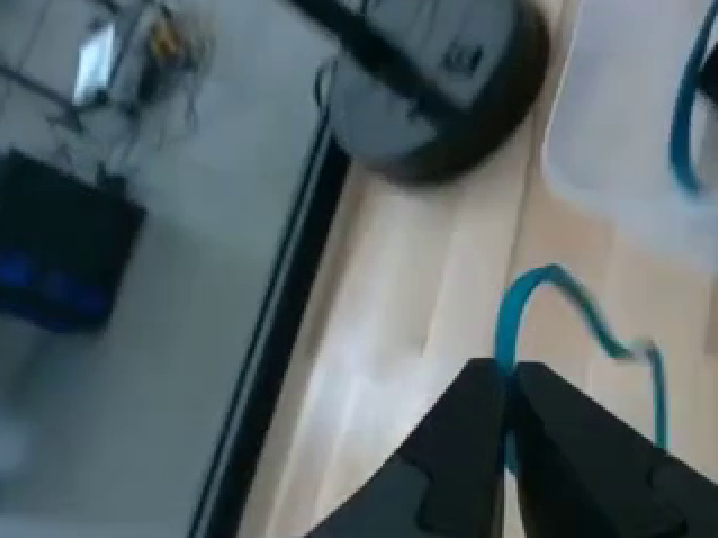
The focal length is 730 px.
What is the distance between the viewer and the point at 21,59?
3.893 metres

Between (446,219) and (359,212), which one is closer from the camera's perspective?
(446,219)

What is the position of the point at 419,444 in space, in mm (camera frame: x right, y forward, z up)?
(7, 77, -19)

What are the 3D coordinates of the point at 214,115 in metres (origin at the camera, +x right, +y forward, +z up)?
(-0.498, 2.642, 0.540)

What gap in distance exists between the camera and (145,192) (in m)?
2.805

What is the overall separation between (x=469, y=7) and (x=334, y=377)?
198mm

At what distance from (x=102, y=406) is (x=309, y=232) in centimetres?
221.3

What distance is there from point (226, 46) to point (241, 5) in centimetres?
17.4

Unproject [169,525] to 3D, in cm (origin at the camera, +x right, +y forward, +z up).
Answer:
(-48.2, 195.0, -66.4)

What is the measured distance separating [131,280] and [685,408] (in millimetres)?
2533

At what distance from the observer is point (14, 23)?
3844mm

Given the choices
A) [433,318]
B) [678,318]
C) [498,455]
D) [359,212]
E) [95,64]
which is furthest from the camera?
[95,64]

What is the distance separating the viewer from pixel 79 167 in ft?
9.944

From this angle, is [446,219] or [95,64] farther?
[95,64]

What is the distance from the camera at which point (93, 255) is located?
2.554m

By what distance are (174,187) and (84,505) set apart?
3.505 ft

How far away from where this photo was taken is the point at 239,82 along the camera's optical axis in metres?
2.597

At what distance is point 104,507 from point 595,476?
2375 mm

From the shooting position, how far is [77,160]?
307.0 centimetres

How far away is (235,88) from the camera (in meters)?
2.602

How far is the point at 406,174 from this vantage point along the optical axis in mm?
368

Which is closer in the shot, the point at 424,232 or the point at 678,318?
the point at 678,318

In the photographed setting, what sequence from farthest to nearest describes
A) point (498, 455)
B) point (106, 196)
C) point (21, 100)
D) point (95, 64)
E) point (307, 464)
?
point (21, 100) > point (95, 64) > point (106, 196) > point (307, 464) > point (498, 455)
